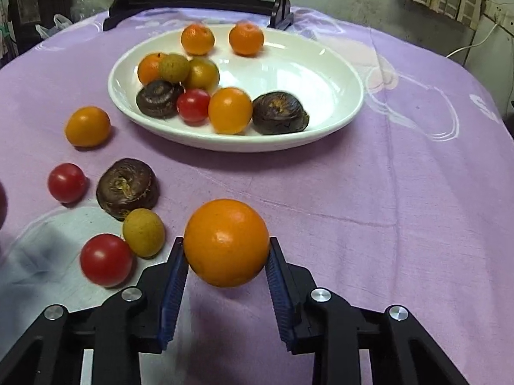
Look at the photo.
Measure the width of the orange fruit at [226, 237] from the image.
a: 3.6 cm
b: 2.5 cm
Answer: a
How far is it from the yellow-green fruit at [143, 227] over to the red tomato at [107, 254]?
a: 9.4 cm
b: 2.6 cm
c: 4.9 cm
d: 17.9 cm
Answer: b
